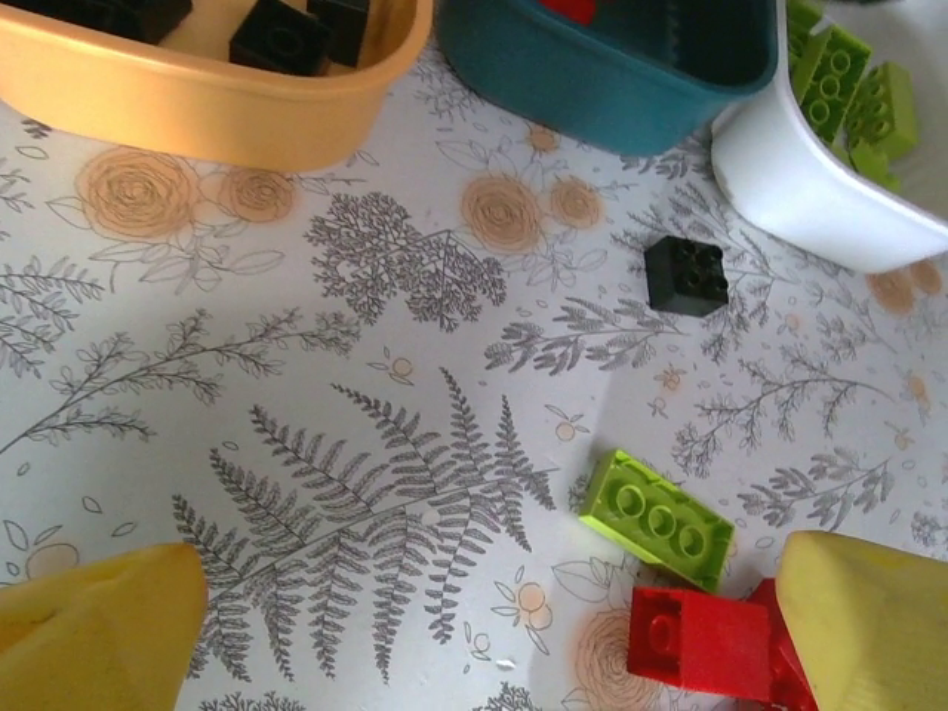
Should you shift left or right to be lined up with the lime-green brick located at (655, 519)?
Right
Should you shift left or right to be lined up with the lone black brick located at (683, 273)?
Right
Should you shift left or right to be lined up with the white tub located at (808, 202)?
Right
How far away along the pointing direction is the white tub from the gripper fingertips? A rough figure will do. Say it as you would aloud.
Twenty-two centimetres
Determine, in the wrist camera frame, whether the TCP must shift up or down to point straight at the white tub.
Up
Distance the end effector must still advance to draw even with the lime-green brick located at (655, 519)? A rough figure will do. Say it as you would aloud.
Eleven centimetres
